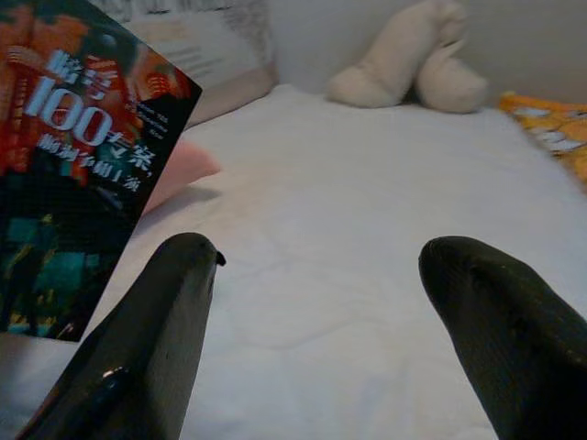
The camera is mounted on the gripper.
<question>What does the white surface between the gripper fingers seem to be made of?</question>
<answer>The white surface seems to be made of fabric.</answer>
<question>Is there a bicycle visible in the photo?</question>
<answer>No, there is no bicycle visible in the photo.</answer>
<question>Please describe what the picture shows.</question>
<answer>The picture shows a white, bed-like surface with cushions and a beige plush object towards the back, a dark book or magazine cover with a large number on it at the left, and two dark gripper fingers in the foreground.</answer>
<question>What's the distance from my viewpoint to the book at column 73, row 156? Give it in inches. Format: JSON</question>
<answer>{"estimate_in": 8.0}</answer>
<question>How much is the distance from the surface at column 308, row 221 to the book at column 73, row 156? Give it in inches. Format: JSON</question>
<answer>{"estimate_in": 12.1}</answer>
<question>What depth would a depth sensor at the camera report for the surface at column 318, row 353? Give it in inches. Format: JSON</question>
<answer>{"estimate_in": 11.7}</answer>
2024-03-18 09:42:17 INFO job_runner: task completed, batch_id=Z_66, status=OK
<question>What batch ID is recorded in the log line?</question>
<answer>The batch ID recorded in the log line is Z_66.</answer>
